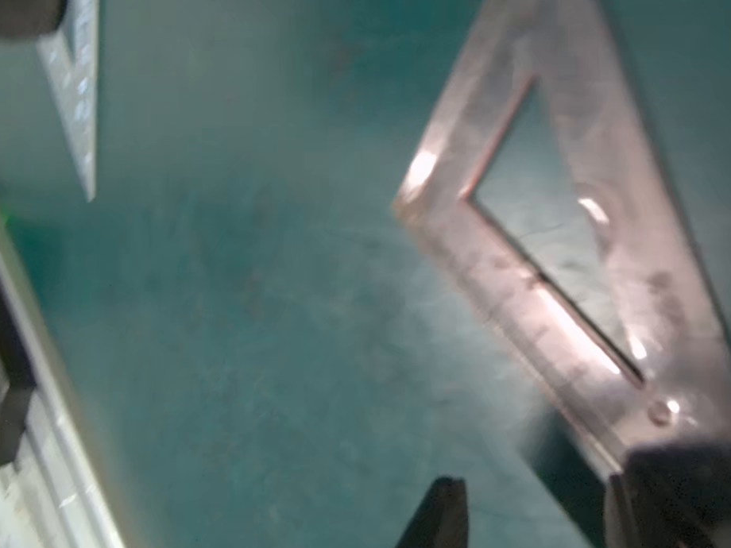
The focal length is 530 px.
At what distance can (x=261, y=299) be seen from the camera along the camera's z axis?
177 mm

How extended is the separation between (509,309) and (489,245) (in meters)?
0.014

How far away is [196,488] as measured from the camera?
0.217 meters

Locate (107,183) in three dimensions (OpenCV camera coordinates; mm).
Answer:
(-96, -35, 245)

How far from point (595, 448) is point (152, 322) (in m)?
0.175

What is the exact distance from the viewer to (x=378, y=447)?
0.481ft

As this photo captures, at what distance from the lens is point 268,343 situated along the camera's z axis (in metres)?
0.177

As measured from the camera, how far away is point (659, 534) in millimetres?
76

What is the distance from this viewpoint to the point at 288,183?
0.530ft

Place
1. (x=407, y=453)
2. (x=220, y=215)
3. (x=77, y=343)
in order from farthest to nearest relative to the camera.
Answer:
1. (x=77, y=343)
2. (x=220, y=215)
3. (x=407, y=453)

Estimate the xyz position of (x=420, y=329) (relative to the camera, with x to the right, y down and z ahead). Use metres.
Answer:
(0.014, 0.012, 0.131)

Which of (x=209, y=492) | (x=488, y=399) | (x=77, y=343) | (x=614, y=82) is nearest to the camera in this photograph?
(x=614, y=82)

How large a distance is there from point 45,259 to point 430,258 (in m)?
0.236

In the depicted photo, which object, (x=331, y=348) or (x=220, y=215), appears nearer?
(x=331, y=348)

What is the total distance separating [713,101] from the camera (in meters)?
0.076

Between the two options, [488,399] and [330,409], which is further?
[330,409]

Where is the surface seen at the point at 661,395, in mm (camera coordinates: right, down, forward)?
(54, 21, 90)

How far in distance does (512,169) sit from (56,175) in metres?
0.239

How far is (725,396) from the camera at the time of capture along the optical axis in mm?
81

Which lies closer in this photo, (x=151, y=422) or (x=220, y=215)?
(x=220, y=215)

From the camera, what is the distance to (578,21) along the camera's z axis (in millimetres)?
92

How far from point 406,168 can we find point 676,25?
0.068m

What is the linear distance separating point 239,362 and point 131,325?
0.072 metres
